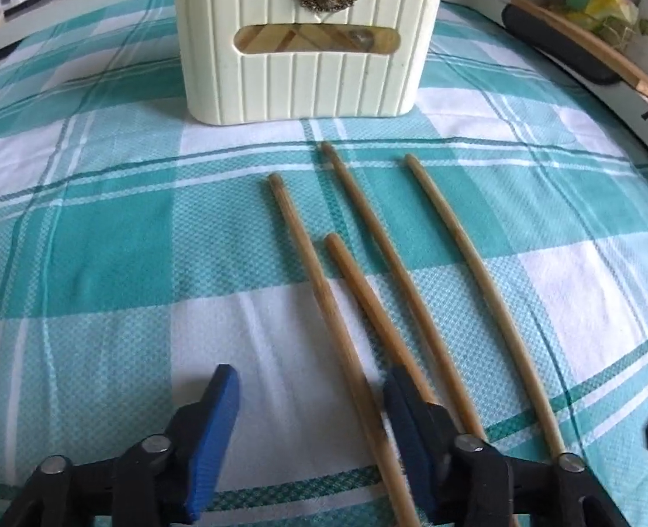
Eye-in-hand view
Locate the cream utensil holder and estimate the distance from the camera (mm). column 307, row 41, 178 millimeters
